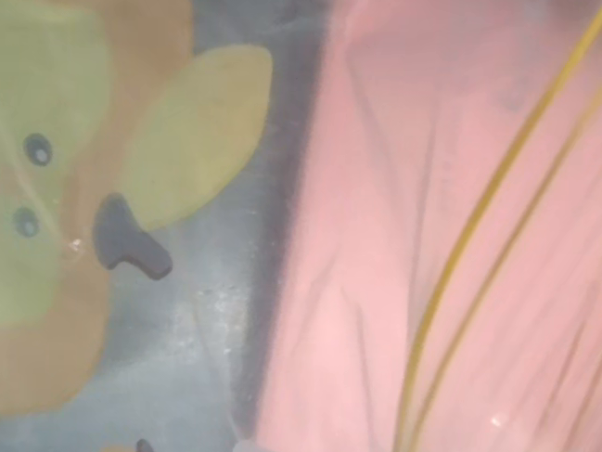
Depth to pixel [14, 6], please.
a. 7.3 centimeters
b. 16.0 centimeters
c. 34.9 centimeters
b. 16.0 centimeters
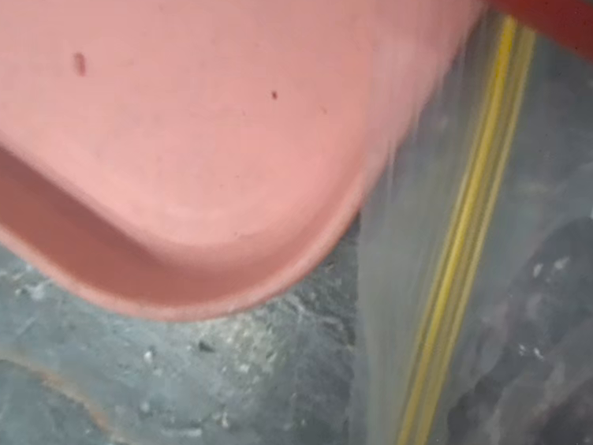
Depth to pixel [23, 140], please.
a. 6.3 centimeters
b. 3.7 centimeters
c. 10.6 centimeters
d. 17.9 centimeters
c. 10.6 centimeters
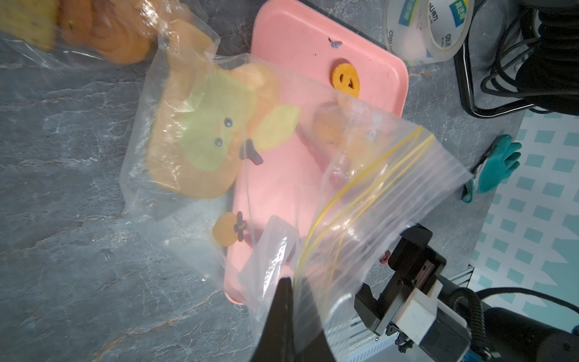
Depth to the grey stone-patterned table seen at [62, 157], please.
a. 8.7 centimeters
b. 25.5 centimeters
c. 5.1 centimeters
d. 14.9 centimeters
d. 14.9 centimeters
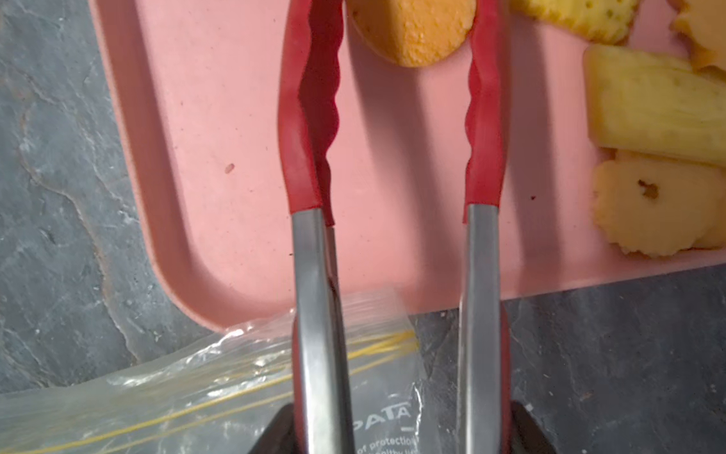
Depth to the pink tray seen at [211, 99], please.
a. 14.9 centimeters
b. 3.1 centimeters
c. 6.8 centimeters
a. 14.9 centimeters
